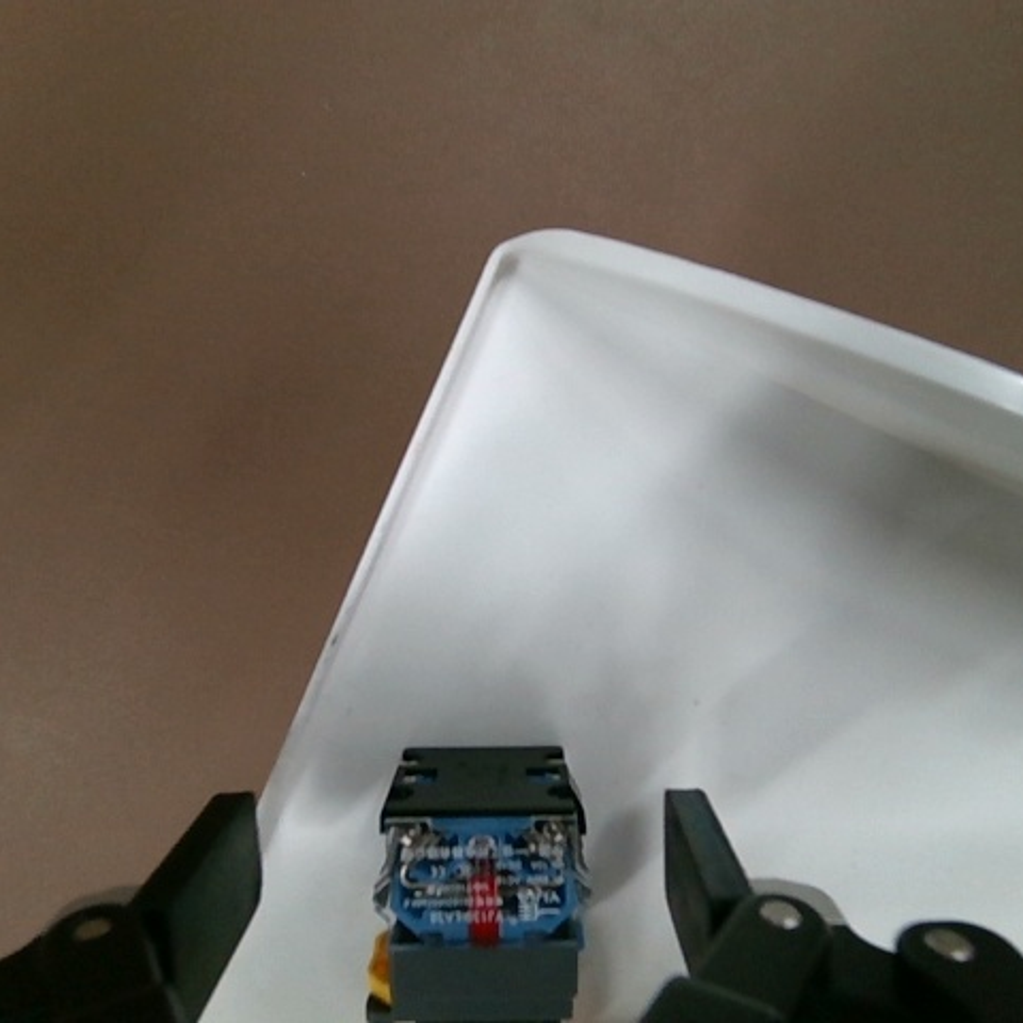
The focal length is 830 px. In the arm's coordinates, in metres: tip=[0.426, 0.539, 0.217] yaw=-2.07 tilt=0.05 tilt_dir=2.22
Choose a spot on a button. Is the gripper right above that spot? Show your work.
Button: at (476, 881)
Spot straight below the gripper: (460, 815)
Offset right in the image ~ 0.005 m
Offset up in the image ~ 0.002 m
Image right, in the arm's axes = (cos(yaw), sin(yaw)) = (cos(-2.07), sin(-2.07)) = (-0.479, -0.878)
Image up, in the arm's axes = (-sin(yaw), cos(yaw)) = (0.878, -0.479)
Move = offset right * image right + offset up * image up = 0.005 * (-0.479, -0.878) + 0.002 * (0.878, -0.479) = (-0.001, -0.005) m
Goal = tip + move = (0.426, 0.539) + (-0.001, -0.005) = (0.425, 0.534) m
Distance to move = sqrt((-0.001)**2 + (-0.005)**2) = 0.005 m
Lined up (within 0.02 m)? 0.005 < 0.02, so yes
